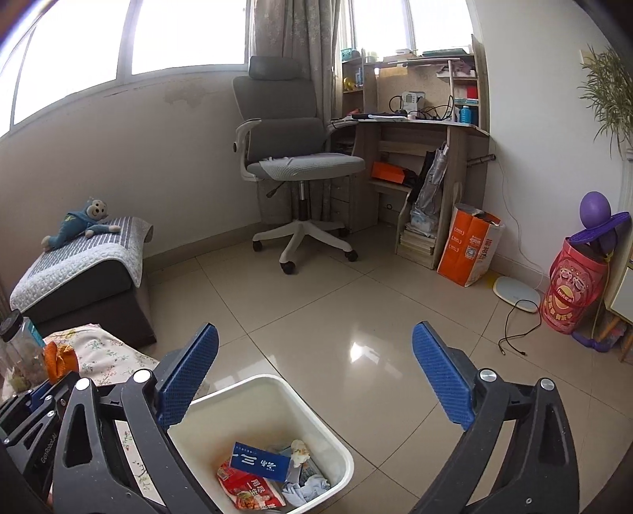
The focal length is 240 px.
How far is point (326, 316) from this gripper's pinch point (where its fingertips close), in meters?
0.748

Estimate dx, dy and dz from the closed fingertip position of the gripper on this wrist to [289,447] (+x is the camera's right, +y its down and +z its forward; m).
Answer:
(-0.055, 0.345, 0.253)

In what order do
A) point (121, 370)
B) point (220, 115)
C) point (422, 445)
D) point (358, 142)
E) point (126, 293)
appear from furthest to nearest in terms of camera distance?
1. point (358, 142)
2. point (220, 115)
3. point (126, 293)
4. point (422, 445)
5. point (121, 370)

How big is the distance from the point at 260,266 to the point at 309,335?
0.519 meters

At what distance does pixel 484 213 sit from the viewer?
0.981 meters

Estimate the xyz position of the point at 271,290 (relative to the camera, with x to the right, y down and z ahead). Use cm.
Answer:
(-18.8, 13.3, 100.3)

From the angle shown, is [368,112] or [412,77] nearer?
[412,77]

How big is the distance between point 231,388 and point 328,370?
39.0 cm

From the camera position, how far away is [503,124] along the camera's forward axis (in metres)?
0.767

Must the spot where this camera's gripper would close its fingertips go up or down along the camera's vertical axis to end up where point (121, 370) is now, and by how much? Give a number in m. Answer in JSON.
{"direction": "down", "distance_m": 0.178}

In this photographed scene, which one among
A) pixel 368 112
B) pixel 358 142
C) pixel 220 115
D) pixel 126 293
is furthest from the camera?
pixel 368 112

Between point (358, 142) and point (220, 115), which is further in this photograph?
point (358, 142)

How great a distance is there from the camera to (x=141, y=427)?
0.128 feet

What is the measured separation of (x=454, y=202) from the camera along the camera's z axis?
3.247 feet

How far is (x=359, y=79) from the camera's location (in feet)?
4.421

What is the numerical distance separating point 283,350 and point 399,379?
36.0 cm

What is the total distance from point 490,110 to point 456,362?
4.308ft

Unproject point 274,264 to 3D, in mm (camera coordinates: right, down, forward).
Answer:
(-207, 29, 1197)

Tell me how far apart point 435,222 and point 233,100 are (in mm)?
1242

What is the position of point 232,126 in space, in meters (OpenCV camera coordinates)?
(-0.470, -0.732, 1.159)

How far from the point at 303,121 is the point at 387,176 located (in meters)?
0.583

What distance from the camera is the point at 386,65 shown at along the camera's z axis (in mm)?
1172

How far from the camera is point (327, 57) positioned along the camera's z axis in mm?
1088

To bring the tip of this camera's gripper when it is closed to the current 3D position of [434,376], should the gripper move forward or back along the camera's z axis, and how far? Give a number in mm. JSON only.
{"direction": "back", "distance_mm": 49}

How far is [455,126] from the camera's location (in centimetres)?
79.0

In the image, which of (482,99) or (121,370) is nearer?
(121,370)

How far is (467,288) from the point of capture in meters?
0.949
